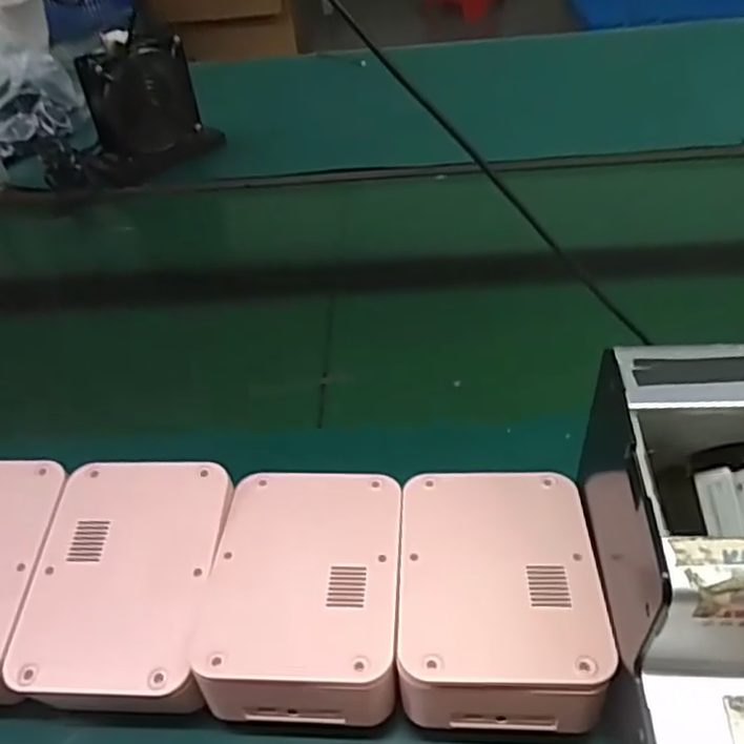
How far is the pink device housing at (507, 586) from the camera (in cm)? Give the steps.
Opposite edges: (507, 472), (507, 730)
True span: about 13.6 cm
Apparent span = 730 - 472 = 258 px
Focal length: about 700 px
Distance = focal length * true span / apparent span = 700 * 13.6 / 258 = 36.9 cm
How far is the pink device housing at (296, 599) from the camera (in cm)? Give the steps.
Opposite edges: (296, 474), (296, 723)
True span: about 13.6 cm
Apparent span = 723 - 474 = 249 px
Distance = focal length * true span / apparent span = 700 * 13.6 / 249 = 38.2 cm
